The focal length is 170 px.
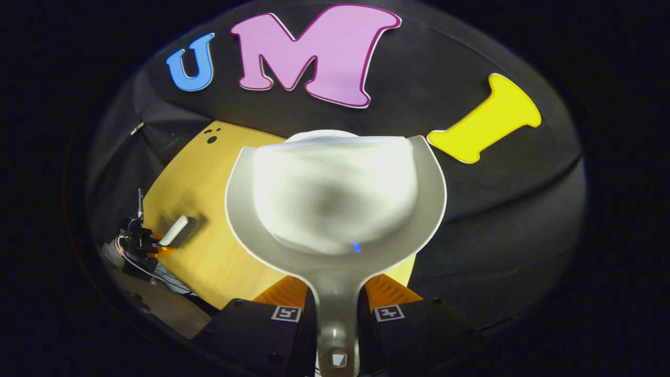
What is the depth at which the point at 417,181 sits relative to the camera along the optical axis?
0.532 feet

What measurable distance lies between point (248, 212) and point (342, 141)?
0.131m

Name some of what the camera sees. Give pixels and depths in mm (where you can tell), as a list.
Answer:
- broom (174, 230)
- pale dustpan (335, 198): 173 mm

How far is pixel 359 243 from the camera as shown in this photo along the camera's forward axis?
0.504 ft

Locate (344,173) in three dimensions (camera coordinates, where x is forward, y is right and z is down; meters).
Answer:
(0.177, 0.009, -0.024)

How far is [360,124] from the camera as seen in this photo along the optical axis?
0.382 m

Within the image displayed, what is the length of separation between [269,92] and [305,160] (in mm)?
343

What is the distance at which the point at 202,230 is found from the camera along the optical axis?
412 mm

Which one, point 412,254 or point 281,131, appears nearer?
point 412,254

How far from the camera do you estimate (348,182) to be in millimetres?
176

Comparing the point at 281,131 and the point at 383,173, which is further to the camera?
the point at 281,131

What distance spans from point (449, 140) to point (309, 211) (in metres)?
0.356

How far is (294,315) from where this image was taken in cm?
6.1

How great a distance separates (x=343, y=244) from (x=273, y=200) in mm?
91

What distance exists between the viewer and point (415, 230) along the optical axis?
0.439 ft

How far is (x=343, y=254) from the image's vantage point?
149mm

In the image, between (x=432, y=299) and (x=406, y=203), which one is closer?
(x=432, y=299)

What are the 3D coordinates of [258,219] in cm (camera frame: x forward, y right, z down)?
(16.3, -8.3, 3.2)
